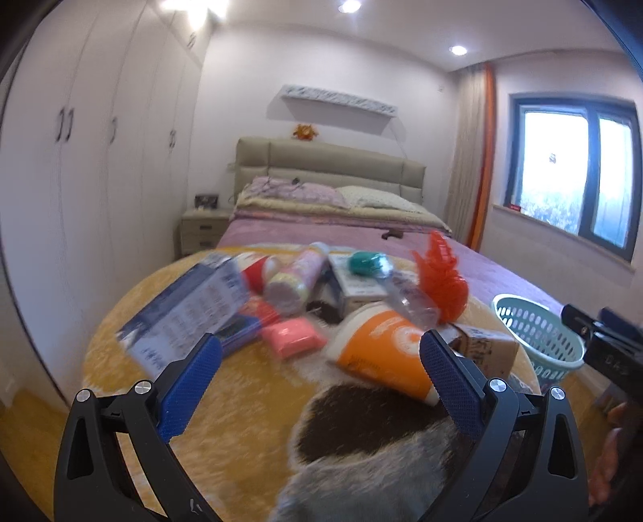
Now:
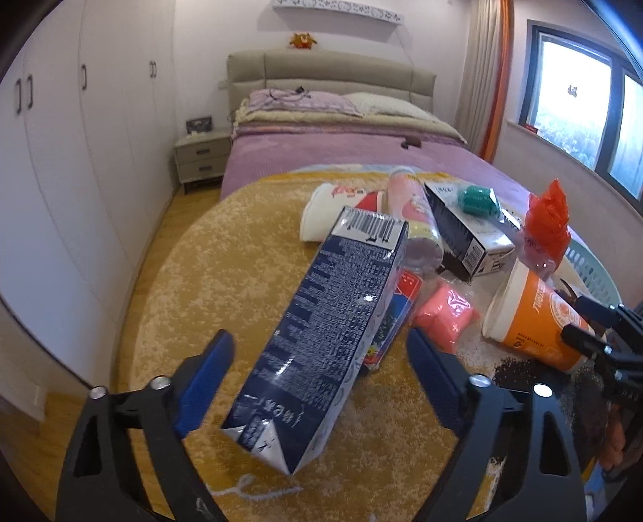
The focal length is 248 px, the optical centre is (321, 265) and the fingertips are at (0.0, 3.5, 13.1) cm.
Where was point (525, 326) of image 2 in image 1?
[359, 349]
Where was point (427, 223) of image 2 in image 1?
[294, 276]
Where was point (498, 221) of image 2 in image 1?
[379, 277]
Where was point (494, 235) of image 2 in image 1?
[367, 287]
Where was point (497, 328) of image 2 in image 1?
[331, 350]
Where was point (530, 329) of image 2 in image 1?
[365, 353]
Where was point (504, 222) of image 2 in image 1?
[385, 277]
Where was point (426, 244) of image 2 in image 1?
[284, 287]
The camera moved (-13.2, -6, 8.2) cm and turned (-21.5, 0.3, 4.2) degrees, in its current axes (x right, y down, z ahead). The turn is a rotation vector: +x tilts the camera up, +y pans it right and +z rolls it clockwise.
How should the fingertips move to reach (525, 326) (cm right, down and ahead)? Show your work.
Same point in image 1: (359, 349)
Lens distortion: too large to triangulate
Depth: about 14.7 cm
Right of the camera: about 16.7 cm
Down from the camera: about 4.9 cm
From the fingertips = (right, down, depth) - fingertips = (16.7, 4.9, 14.7) - (0.0, 3.5, 13.1) = (16.7, 1.4, 1.6) cm
Between the fingers? no
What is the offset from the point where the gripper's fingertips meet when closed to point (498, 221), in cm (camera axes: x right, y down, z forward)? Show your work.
Same point in image 1: (379, 277)
Lens distortion: too large to triangulate
Depth: about 23.2 cm
Right of the camera: about 20.5 cm
Down from the camera: about -5.2 cm
From the fingertips = (right, down, depth) - fingertips = (20.5, -5.2, 23.2) - (0.0, 3.5, 13.1) = (20.5, -8.7, 10.1) cm
Between the fingers? no
